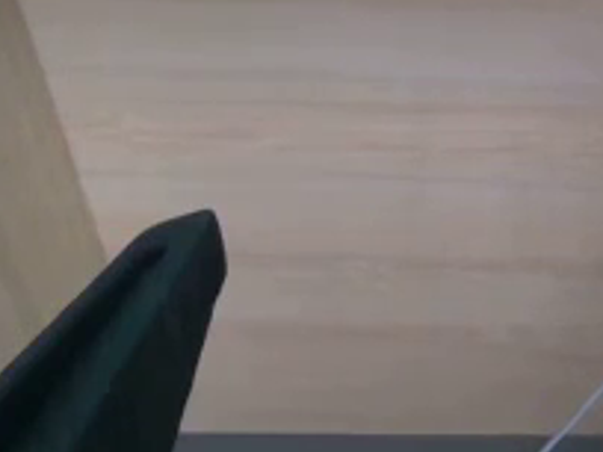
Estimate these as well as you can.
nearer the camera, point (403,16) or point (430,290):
Point (403,16).
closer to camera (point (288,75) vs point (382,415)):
Point (288,75).
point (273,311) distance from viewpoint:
109.1 cm.
